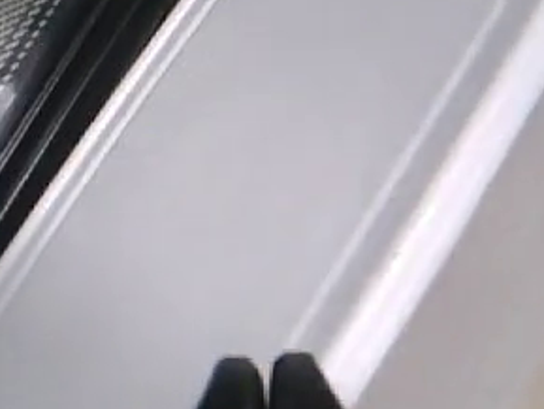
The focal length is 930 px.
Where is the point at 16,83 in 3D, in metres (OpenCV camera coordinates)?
(-0.079, -0.037, 0.284)

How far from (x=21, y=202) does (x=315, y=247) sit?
0.412 ft

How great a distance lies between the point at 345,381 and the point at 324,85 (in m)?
0.076

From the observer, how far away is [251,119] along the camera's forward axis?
0.751ft

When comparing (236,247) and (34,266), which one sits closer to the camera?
(236,247)

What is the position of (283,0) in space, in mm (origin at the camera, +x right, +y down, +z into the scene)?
(3, -55, 249)

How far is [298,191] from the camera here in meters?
0.203

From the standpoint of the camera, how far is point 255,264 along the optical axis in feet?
0.657

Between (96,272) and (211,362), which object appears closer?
(211,362)

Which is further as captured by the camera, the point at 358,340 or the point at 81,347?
the point at 81,347

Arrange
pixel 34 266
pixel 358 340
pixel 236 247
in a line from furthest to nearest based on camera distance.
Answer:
pixel 34 266
pixel 236 247
pixel 358 340

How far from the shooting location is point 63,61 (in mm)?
292

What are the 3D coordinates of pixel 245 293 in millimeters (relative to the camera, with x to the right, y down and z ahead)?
(-6, 19, 198)

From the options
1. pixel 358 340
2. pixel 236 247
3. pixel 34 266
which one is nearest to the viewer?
pixel 358 340

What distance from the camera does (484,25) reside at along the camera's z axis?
0.193m

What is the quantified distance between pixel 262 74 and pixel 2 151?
9.4cm

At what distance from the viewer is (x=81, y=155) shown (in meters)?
0.271

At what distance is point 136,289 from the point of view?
0.223 metres

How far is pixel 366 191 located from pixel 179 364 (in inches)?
2.16

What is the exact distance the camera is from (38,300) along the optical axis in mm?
246

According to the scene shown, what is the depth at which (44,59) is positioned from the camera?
0.289 meters

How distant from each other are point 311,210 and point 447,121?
0.034m

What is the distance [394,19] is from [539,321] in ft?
0.261
